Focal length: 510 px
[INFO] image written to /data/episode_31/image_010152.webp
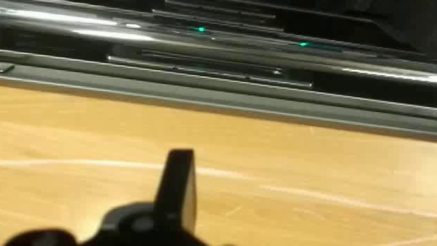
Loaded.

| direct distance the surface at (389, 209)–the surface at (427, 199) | 3.6cm |
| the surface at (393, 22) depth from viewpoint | 128.6cm |
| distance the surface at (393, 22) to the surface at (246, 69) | 96.1cm |
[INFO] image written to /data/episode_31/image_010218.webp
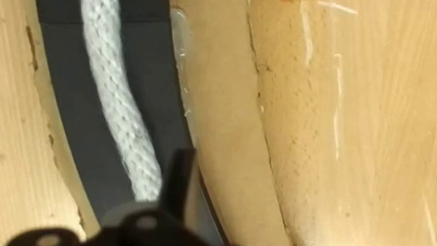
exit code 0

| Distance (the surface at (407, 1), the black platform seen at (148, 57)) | 18.2cm |
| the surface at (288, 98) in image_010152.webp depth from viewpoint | 44.6cm |
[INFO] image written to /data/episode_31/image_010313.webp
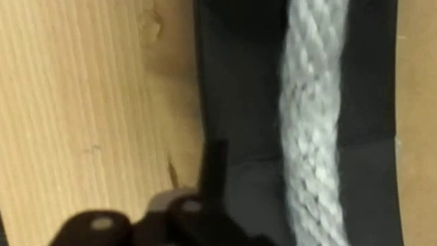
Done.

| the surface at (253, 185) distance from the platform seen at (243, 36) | 4.7cm |
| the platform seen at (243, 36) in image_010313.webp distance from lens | 15.4cm |
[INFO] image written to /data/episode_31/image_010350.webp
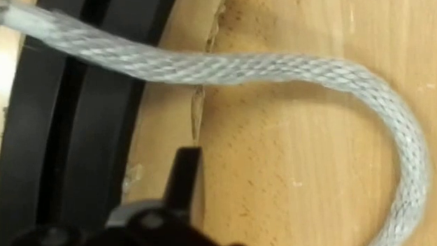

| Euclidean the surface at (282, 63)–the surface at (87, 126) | 11.2cm |
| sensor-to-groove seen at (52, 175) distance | 28.2cm |
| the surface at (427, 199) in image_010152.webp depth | 45.9cm |
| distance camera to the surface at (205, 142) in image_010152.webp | 44.7cm |
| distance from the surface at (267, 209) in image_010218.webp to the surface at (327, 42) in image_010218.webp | 12.0cm |
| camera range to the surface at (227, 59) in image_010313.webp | 15.6cm |
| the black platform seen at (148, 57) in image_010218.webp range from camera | 26.8cm |
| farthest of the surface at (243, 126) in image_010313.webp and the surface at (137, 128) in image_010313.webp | the surface at (137, 128) in image_010313.webp |
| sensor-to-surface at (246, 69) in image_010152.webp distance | 45.0cm |
